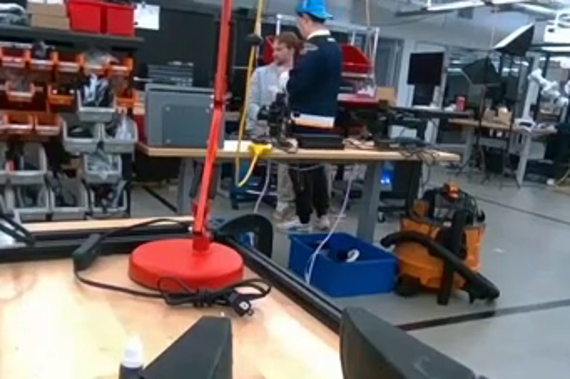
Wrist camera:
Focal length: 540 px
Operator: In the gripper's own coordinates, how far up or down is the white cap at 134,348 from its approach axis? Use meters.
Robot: down 0.181 m
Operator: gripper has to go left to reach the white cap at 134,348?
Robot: yes
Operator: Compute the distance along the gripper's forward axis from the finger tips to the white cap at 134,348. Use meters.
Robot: 0.280 m
